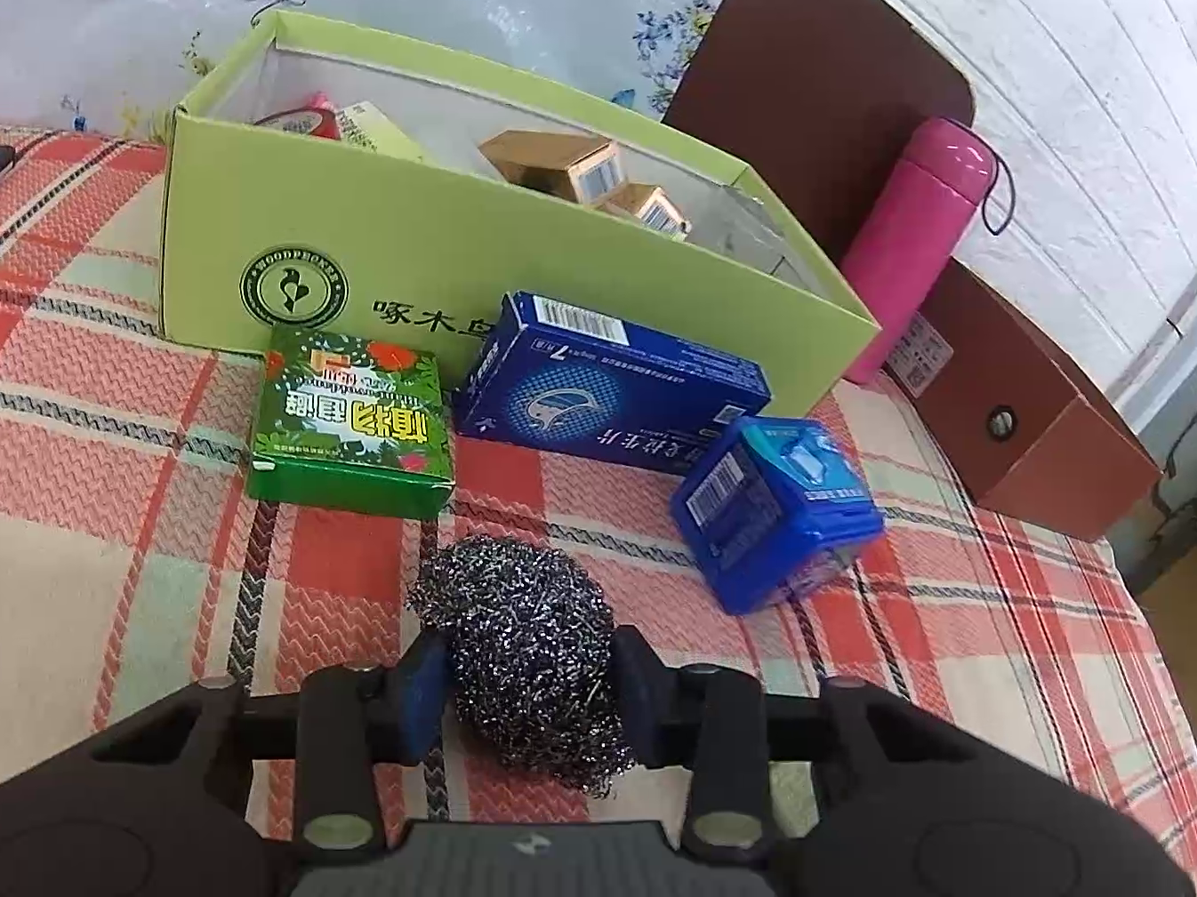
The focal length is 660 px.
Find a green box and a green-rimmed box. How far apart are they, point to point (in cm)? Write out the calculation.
Green box: at (350, 424), depth ≈ 19.3 cm
Green-rimmed box: at (281, 227), depth ≈ 18.2 cm
Gap in the image plane ≈ 6.5 cm
Depth gap = 19.3 - 18.2 = 1.1 cm
Straight-line distance = √(gap in the image plane² + depth gap²) = √(6.5² + 1.1²) = 6.6 cm
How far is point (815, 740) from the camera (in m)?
0.092
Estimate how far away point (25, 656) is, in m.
0.123
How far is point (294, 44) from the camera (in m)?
0.257
